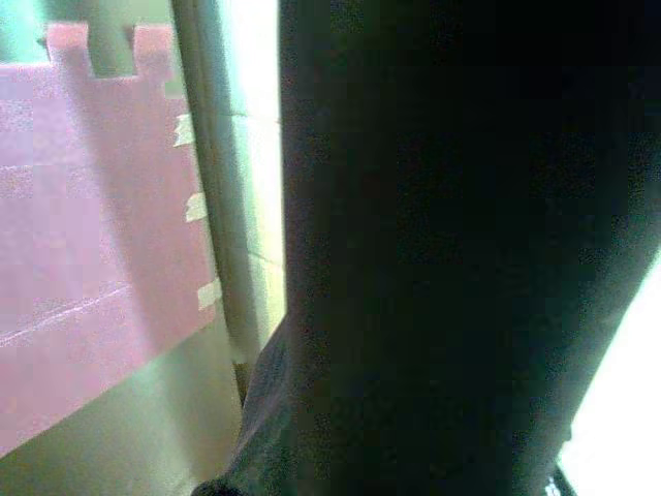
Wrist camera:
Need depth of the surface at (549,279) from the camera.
Close to 63 millimetres.
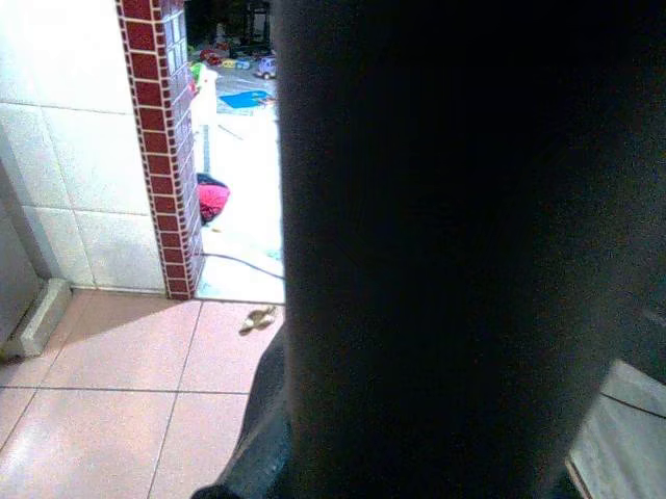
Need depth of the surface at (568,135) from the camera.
Close to 55 millimetres.
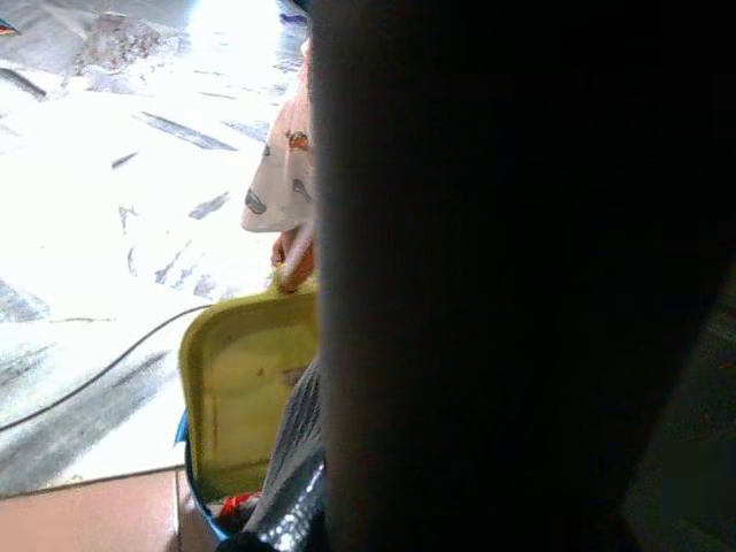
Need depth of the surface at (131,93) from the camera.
Close to 1554 millimetres.
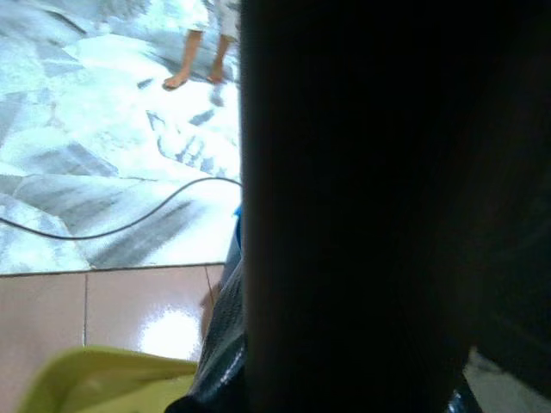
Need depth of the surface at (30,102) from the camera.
Close to 1140 millimetres.
